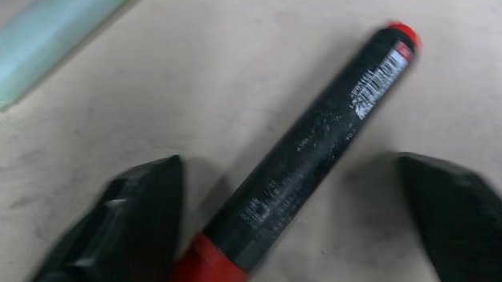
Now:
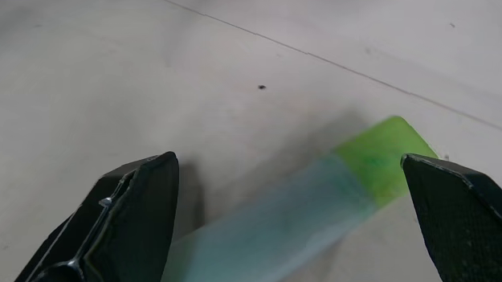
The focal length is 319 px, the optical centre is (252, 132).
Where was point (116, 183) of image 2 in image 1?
on the gripper
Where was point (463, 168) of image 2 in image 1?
on the gripper
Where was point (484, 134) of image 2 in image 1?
out of view
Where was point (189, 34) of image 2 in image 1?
out of view
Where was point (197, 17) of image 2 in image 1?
out of view
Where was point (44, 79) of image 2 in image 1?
out of view
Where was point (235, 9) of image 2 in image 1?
out of view
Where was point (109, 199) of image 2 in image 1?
on the gripper
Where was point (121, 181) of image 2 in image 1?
on the gripper
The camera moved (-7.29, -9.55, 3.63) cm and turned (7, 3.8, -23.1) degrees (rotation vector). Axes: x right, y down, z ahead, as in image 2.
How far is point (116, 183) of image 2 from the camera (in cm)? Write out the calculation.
Same point in image 1: it moves with the camera, so can't triangulate
Depth by eye ≈ 7.0 cm
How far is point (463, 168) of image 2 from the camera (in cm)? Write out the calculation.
Same point in image 1: it moves with the camera, so can't triangulate
Depth by eye ≈ 7.8 cm
